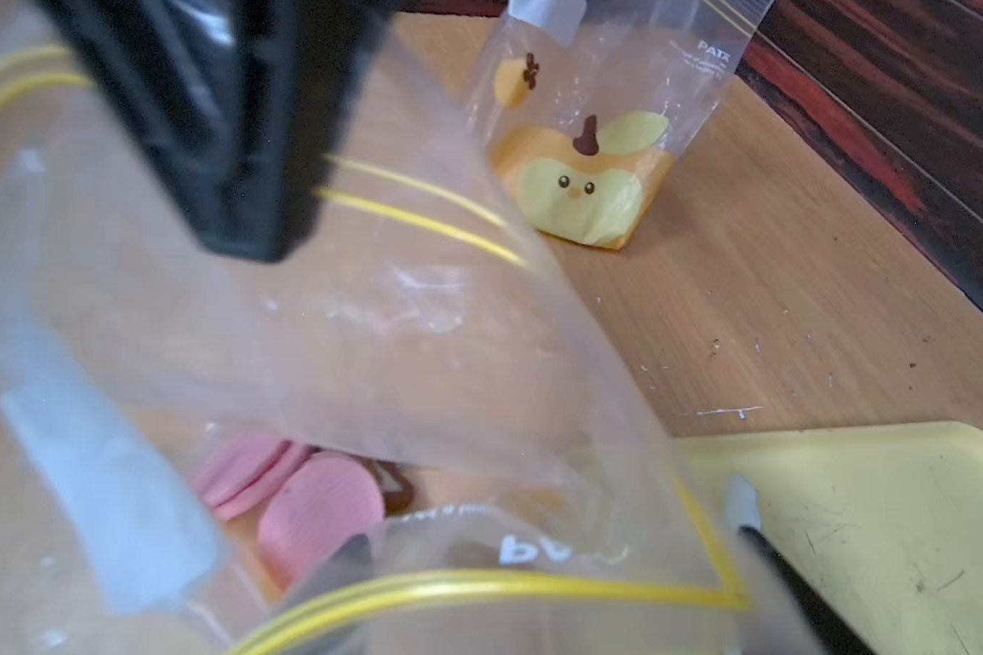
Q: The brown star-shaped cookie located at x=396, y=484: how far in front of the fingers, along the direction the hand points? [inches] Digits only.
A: 3.5
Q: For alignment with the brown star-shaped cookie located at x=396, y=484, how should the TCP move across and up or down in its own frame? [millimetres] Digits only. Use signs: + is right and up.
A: (-65, -82)
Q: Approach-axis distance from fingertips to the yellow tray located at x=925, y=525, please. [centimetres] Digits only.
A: 11.7
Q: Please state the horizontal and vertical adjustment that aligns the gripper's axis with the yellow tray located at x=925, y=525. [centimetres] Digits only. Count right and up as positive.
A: (20.6, -13.8)
